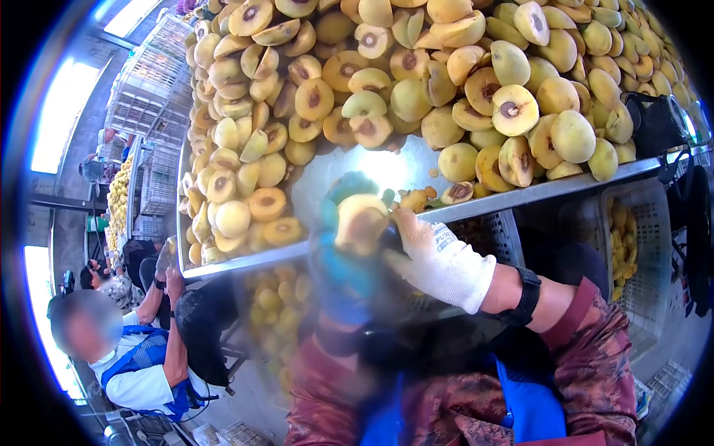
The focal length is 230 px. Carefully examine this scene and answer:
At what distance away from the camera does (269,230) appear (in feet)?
1.164

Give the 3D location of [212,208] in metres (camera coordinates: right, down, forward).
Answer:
(-0.306, -0.035, 0.345)

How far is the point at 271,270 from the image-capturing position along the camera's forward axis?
1.941 feet

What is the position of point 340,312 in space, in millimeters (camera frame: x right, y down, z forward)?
(-38, 90, 229)

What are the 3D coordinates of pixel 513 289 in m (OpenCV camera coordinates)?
(0.132, 0.060, 0.186)

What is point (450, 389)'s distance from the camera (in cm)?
20.7

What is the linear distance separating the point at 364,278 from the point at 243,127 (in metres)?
0.326

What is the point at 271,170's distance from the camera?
0.369m

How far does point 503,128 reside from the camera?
225 millimetres

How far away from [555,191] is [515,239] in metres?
0.184

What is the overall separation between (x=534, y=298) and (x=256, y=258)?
41.9cm

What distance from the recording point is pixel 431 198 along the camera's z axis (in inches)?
12.91

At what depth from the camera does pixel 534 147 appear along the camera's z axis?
213mm

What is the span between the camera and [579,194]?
480 millimetres

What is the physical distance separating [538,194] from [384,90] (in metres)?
0.259

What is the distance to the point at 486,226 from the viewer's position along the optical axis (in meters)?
0.618
